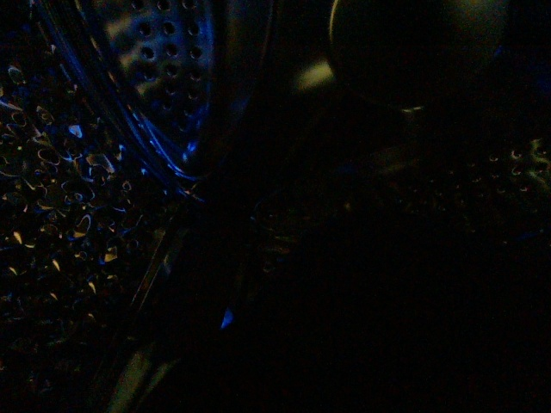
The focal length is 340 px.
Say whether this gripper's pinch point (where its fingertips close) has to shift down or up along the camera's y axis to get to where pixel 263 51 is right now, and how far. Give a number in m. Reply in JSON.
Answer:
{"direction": "up", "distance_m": 0.140}

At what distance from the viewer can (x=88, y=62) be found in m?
0.263

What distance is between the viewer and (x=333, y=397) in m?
0.067

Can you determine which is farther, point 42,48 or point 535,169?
point 535,169

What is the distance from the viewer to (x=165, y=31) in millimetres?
265

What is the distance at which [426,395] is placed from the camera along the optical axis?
2.46 inches

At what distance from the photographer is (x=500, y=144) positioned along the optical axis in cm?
31.1

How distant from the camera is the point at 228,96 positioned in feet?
0.943

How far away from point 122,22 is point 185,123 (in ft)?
0.287

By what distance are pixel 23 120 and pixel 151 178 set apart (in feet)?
0.344

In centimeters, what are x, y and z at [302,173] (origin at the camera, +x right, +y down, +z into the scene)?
(2.6, -3.7, 33.4)

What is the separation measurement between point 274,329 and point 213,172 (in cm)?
25.4

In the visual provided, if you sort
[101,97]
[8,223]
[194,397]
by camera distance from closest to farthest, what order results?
1. [194,397]
2. [8,223]
3. [101,97]

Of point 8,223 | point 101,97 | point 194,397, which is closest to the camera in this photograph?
point 194,397

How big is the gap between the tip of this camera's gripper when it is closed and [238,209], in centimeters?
25.0

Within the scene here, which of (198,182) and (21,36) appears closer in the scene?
(21,36)

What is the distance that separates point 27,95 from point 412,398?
0.935 feet

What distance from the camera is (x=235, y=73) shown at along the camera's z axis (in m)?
0.275

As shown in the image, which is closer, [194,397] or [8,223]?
[194,397]

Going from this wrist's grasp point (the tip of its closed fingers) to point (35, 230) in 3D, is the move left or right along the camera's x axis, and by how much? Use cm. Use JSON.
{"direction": "left", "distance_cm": 17.1}

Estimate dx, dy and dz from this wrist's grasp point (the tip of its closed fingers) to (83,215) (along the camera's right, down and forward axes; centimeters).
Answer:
(-15.3, -1.5, 15.3)

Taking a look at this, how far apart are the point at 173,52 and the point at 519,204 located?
33.1cm

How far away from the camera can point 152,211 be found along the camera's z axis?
0.309 metres

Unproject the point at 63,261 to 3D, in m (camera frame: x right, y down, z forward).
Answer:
(-0.147, 0.035, 0.236)

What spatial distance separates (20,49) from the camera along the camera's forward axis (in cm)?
23.4

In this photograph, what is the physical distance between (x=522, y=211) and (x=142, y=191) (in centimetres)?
34.3

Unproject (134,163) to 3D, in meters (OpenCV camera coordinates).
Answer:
(-0.124, -0.042, 0.302)
